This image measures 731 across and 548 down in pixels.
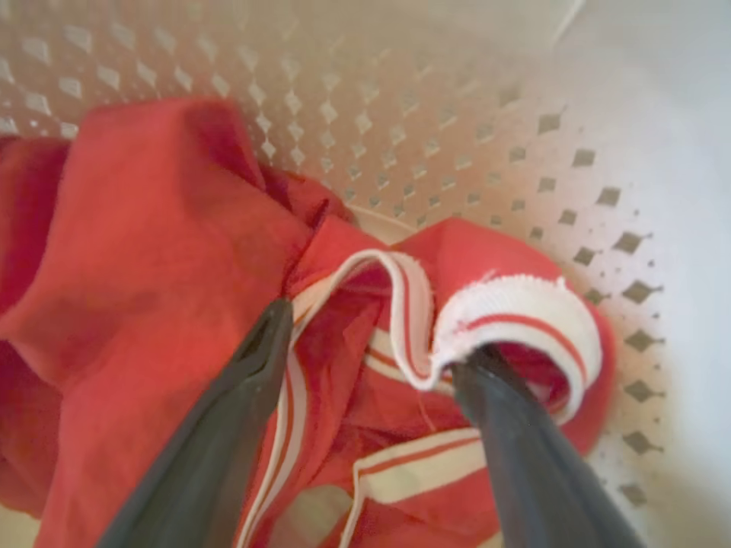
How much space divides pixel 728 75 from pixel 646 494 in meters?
0.096

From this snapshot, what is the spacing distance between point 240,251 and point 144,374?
0.137ft

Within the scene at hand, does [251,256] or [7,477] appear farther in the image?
[7,477]

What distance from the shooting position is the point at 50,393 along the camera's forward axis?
5.02 inches

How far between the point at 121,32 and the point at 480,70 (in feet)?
0.315

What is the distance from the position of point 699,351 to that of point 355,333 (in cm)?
8.7

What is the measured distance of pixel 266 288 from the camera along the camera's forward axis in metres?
0.111

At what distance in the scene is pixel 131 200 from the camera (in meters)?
0.099

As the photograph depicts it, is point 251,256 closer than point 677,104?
No

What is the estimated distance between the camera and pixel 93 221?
0.097m

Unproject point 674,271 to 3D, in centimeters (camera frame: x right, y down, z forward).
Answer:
(7.2, -0.1, 8.4)

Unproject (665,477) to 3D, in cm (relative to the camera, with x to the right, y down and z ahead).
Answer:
(7.2, 4.9, 8.6)

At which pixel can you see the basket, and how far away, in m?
(439,113), 0.108 m

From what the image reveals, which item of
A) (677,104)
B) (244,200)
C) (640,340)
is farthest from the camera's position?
(244,200)

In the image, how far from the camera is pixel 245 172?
0.419 ft

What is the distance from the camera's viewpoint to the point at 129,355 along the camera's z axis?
10.4 cm

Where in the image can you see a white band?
(525, 309)

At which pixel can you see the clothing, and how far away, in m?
(144, 252), 0.097 m

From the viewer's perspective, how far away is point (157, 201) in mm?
99

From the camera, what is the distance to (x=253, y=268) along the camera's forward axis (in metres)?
0.109
